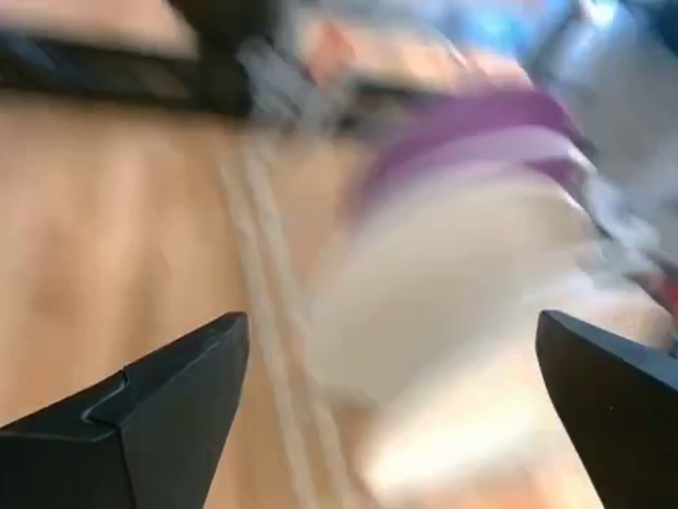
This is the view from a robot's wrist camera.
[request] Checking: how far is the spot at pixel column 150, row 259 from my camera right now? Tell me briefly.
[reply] In camera coordinates, the spot at pixel column 150, row 259 has a depth of 34.9 cm.
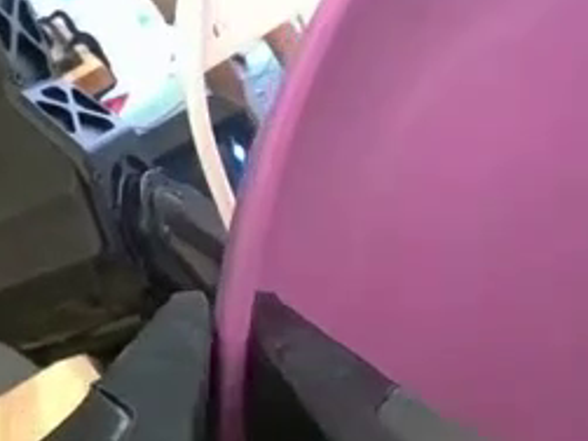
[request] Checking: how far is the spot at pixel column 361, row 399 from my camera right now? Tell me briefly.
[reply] In camera coordinates, the spot at pixel column 361, row 399 has a depth of 7.4 cm.
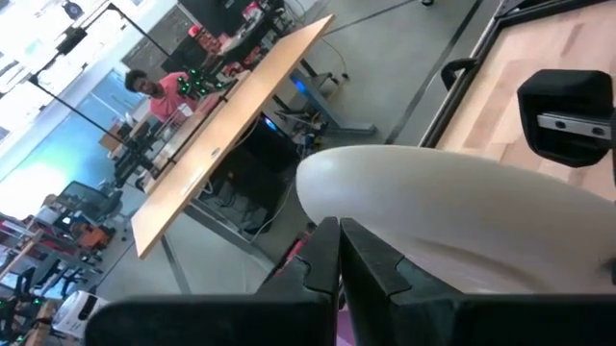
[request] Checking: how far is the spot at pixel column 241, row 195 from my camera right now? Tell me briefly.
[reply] In camera coordinates, the spot at pixel column 241, row 195 has a depth of 231.2 cm.
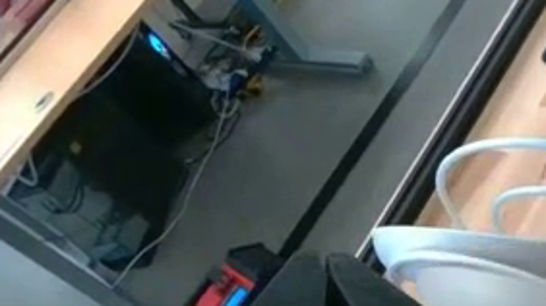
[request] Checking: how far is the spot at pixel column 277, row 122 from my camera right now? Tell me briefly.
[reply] In camera coordinates, the spot at pixel column 277, row 122 has a depth of 247.8 cm.
